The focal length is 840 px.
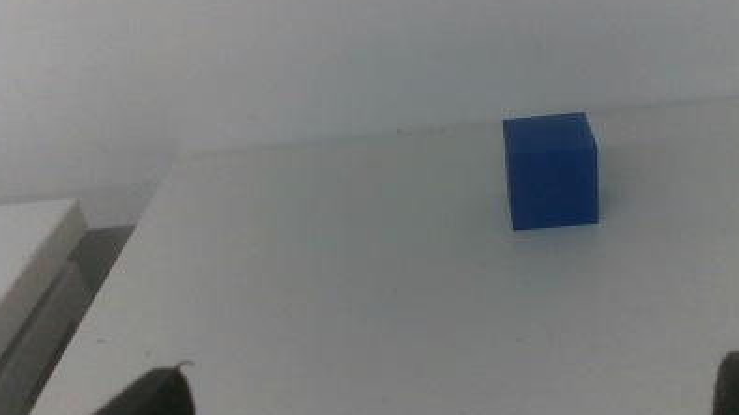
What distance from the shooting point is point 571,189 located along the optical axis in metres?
0.49

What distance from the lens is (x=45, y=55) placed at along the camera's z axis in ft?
2.13

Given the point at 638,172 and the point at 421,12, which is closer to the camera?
the point at 638,172

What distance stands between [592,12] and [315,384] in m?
0.35

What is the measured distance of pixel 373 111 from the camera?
0.65m

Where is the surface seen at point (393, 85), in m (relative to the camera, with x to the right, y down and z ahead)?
(0.018, -0.093, 0.641)

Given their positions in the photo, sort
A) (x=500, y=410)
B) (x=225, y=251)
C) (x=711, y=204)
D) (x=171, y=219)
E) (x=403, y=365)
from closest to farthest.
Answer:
(x=500, y=410)
(x=403, y=365)
(x=711, y=204)
(x=225, y=251)
(x=171, y=219)

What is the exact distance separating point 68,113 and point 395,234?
11.75 inches

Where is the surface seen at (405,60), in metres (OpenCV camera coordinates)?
(0.027, -0.110, 0.631)

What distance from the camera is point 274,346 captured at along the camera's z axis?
0.45 metres

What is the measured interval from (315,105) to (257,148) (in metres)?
0.06

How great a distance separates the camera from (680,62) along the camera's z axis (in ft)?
2.02

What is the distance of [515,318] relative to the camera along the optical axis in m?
0.44

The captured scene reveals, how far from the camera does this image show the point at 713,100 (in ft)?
2.04

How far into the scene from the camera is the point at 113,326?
19.43 inches

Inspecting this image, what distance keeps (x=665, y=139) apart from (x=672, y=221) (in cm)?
11.0

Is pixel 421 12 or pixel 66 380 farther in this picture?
pixel 421 12

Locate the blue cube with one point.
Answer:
(550, 172)
